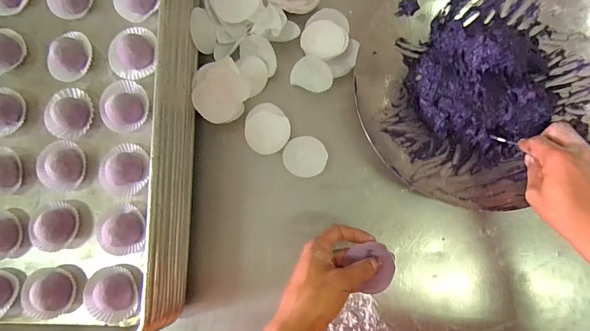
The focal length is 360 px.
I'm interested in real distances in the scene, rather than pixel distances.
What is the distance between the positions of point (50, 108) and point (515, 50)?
55.1 cm

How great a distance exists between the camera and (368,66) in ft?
1.507

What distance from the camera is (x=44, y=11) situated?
1.591 ft

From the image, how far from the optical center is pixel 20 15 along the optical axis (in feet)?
1.571

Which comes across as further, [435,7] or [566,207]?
[435,7]

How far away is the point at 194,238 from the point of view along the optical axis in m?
0.501

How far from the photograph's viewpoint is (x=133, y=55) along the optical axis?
1.415ft

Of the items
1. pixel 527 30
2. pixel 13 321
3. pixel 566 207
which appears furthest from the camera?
pixel 527 30

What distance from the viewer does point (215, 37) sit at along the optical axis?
0.524 m

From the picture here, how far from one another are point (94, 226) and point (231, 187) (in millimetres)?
168

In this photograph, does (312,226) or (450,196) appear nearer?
(450,196)

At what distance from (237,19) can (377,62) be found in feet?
0.672

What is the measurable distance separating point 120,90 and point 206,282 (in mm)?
272

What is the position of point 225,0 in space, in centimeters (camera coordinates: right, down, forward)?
(-9.6, -22.8, 51.0)

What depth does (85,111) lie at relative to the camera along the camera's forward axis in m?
0.439

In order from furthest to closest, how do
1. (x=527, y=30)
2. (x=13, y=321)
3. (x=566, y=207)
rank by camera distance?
(x=527, y=30) > (x=13, y=321) > (x=566, y=207)

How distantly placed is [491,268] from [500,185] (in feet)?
0.389

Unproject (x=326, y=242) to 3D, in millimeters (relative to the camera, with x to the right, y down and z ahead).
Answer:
(34, 83, 383)

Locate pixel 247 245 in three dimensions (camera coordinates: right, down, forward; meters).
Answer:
(-0.064, 0.111, 0.498)

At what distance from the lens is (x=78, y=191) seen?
44.3cm

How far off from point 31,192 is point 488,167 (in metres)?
0.570

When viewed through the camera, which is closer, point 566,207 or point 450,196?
point 566,207

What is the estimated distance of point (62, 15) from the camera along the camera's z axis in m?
0.464
